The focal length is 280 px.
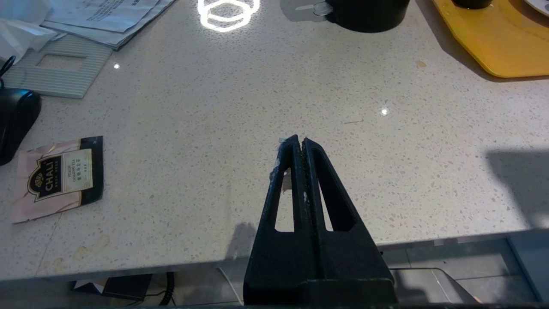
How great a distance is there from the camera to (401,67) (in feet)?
1.333

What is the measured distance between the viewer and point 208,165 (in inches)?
13.04

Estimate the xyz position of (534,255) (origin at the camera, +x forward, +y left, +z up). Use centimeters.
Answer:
(101.6, -95.6, -36.3)

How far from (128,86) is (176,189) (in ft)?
0.618

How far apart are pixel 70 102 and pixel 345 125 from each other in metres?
0.383

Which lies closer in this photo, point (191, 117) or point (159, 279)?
point (191, 117)

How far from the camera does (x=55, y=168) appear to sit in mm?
331

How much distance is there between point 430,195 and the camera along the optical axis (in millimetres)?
308

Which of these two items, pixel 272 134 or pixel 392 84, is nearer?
pixel 272 134

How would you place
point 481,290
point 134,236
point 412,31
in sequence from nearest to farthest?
point 134,236
point 412,31
point 481,290

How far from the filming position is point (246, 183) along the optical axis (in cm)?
31.9

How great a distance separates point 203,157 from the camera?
33.7 centimetres

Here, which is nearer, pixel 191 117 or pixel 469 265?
pixel 191 117

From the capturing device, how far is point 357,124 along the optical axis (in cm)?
35.7

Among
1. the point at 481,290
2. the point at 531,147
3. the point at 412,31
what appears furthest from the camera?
the point at 481,290

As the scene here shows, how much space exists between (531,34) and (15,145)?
0.757 metres

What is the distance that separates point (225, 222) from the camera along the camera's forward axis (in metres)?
0.298

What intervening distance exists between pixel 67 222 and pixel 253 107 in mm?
253

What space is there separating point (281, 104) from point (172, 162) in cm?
15.8

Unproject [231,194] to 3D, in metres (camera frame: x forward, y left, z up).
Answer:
(0.313, 0.049, -0.042)

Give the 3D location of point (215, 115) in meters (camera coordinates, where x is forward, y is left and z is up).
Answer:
(0.368, 0.078, 0.055)

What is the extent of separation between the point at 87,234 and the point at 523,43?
2.128 feet

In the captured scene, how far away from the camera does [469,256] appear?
109.7 cm
